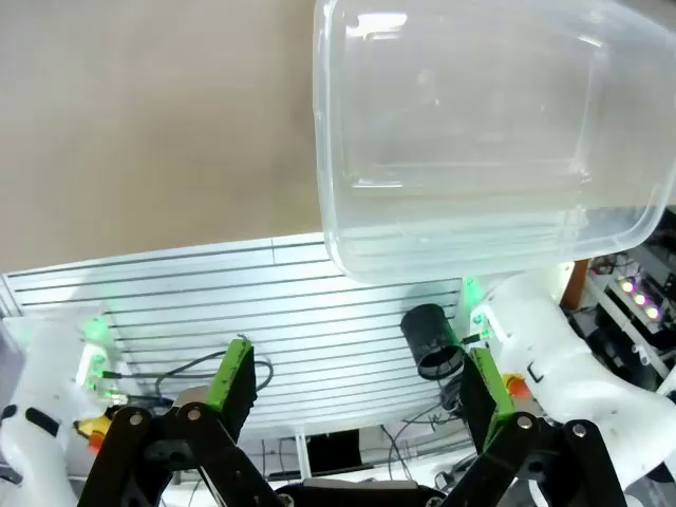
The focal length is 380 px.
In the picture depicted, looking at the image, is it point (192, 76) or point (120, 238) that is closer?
point (192, 76)

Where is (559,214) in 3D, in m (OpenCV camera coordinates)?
(0.255, -0.051, 0.390)

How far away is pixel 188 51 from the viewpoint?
246 millimetres

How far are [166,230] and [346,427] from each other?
0.659 meters

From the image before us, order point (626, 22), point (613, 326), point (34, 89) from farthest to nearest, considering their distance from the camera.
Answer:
point (613, 326) → point (626, 22) → point (34, 89)

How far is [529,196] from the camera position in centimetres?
37.0

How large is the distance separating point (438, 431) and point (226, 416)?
0.899 meters

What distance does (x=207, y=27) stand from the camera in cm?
23.9

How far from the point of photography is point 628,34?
27.2 centimetres

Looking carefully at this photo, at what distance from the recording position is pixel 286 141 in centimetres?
30.1

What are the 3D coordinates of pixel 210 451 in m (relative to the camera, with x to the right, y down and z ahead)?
(-0.032, 0.049, 0.085)

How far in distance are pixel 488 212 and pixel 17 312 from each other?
2.479 feet

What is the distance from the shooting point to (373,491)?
76 millimetres

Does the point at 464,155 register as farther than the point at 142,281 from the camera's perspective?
No

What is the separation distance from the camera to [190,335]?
0.592 metres

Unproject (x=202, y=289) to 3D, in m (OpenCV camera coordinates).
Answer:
(-0.203, 0.046, 0.549)

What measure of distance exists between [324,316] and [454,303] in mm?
230

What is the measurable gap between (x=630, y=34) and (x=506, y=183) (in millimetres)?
237

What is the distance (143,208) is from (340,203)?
0.179 metres

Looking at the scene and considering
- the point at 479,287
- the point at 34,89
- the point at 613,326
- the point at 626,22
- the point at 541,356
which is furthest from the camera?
the point at 613,326

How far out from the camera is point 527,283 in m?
0.608

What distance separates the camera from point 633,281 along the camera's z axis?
1.738 meters

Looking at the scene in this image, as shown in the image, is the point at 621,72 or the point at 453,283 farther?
the point at 453,283
